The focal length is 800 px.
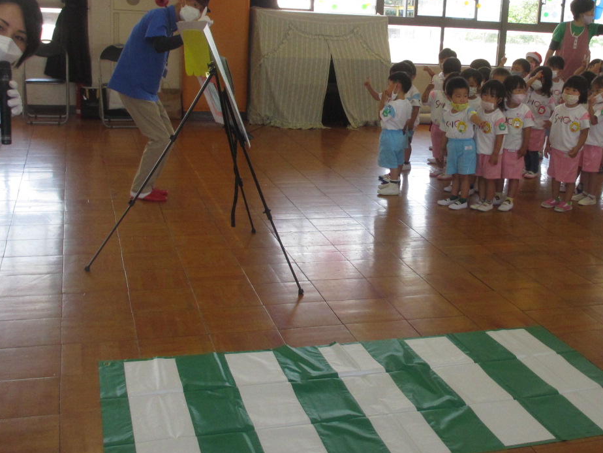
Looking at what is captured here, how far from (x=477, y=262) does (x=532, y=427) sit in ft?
6.60

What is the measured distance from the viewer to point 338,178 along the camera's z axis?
7.19 meters

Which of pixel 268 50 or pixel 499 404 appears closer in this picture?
pixel 499 404

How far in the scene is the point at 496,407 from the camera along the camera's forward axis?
3265 millimetres

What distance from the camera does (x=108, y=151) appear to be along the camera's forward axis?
796cm

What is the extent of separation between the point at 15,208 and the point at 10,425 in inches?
121

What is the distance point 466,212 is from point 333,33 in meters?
4.32

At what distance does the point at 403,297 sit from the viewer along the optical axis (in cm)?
440

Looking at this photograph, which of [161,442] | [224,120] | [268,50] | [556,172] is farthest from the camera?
[268,50]

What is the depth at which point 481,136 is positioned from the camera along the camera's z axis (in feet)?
20.0

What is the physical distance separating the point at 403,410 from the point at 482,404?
342 millimetres

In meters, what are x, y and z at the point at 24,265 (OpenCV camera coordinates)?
(-1.57, 0.22, 4.75)

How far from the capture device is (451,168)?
625cm

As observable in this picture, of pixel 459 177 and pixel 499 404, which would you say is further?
pixel 459 177

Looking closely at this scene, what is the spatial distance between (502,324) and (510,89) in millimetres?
2680

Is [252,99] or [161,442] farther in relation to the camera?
[252,99]

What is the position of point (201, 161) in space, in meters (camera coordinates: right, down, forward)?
(-0.95, -0.63, 7.71)

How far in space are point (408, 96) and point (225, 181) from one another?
5.66 ft

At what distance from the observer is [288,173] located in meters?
7.32

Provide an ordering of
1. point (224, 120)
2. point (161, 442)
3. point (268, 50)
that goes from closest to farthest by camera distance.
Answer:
point (161, 442), point (224, 120), point (268, 50)

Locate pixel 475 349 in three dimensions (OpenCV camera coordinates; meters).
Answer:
(0.83, 0.59, 3.76)

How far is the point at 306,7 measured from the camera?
34.0ft

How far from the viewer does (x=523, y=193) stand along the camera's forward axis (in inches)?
274
